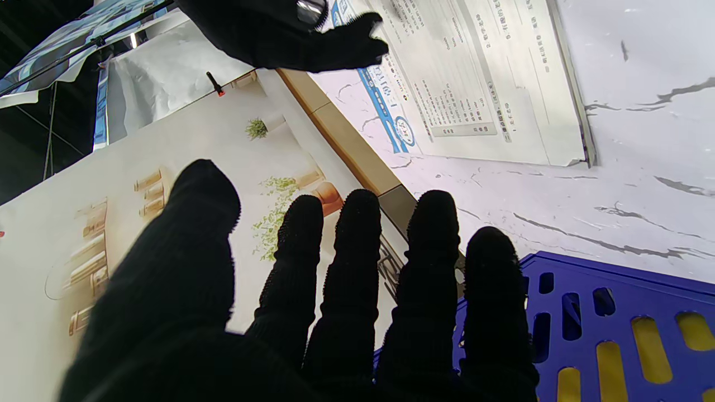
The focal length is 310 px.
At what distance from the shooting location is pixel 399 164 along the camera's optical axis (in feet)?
1.564

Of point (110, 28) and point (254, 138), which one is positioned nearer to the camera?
point (254, 138)

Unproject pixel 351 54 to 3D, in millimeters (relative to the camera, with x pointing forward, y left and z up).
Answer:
(216, -4, 111)

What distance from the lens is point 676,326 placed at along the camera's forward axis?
0.145 meters

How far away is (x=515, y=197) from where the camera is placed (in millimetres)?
259

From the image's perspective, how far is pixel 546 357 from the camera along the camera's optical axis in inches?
7.23

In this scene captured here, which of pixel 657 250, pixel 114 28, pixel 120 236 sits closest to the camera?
pixel 657 250

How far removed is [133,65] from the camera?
253.3cm

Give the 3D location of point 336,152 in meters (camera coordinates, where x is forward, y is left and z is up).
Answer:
(0.843, 0.025, 0.163)

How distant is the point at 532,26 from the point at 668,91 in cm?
7.3

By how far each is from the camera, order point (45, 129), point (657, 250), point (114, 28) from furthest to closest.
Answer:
1. point (45, 129)
2. point (114, 28)
3. point (657, 250)

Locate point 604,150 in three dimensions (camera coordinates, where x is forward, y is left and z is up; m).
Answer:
(0.166, -0.143, 0.033)

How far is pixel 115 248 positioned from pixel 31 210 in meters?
0.471

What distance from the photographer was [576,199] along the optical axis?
0.664 feet

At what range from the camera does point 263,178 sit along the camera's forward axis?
862 millimetres

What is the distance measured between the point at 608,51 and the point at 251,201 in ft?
2.570

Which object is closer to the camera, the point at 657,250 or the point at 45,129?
the point at 657,250

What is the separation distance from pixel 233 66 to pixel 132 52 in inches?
53.89

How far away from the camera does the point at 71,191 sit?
3.379 ft

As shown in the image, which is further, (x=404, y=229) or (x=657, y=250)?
(x=404, y=229)

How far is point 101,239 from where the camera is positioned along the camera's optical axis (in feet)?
2.893

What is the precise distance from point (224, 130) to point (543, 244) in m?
1.001

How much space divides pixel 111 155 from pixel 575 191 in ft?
4.397
